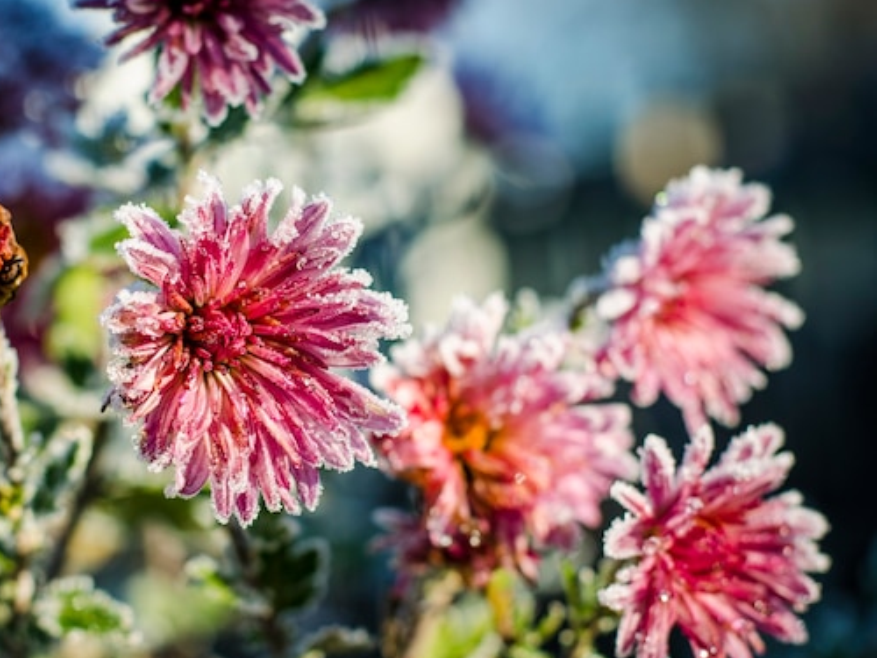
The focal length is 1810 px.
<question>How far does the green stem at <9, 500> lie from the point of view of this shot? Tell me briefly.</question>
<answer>Maybe 10.0 in.</answer>
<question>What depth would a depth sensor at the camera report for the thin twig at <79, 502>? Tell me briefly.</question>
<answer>12.4 in.</answer>
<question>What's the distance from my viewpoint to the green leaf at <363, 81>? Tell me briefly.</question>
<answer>Depth: 12.5 in.</answer>
